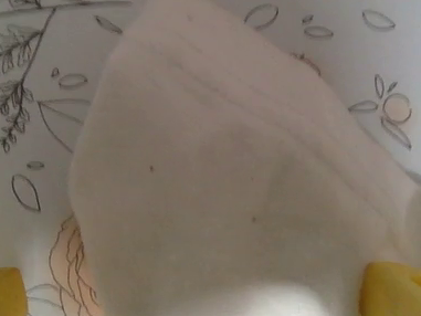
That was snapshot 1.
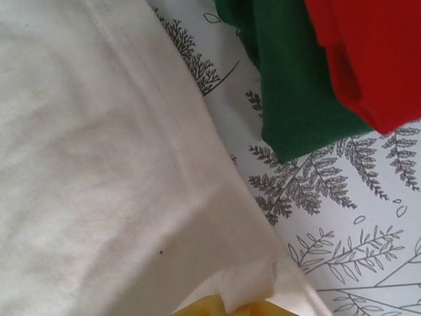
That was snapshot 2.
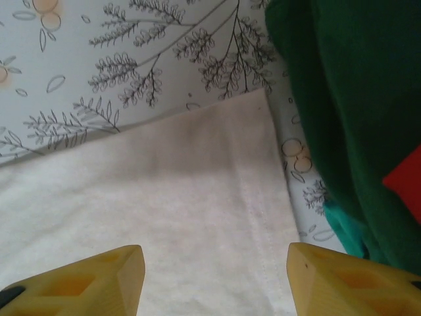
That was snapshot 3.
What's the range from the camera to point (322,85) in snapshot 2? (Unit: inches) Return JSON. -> {"value_in": 3.7}
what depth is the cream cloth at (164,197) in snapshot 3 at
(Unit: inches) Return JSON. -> {"value_in": 5.0}
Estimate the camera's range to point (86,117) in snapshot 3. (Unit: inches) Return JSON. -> {"value_in": 4.9}
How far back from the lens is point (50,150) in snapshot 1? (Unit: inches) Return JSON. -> {"value_in": 4.0}
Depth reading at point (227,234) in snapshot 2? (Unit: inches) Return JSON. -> {"value_in": 5.5}
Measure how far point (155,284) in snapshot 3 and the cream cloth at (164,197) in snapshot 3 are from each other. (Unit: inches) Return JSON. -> {"value_in": 1.8}
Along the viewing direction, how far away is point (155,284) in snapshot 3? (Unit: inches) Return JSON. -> {"value_in": 5.1}
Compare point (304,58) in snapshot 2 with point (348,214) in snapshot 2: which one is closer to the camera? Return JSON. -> {"value": "point (304,58) in snapshot 2"}
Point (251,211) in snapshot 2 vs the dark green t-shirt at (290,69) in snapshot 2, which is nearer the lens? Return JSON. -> {"value": "dark green t-shirt at (290,69) in snapshot 2"}
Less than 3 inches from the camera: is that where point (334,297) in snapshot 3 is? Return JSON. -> {"value": true}
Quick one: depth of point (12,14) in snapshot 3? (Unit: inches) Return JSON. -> {"value_in": 4.8}
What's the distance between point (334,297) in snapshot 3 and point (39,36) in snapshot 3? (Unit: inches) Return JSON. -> {"value_in": 6.2}
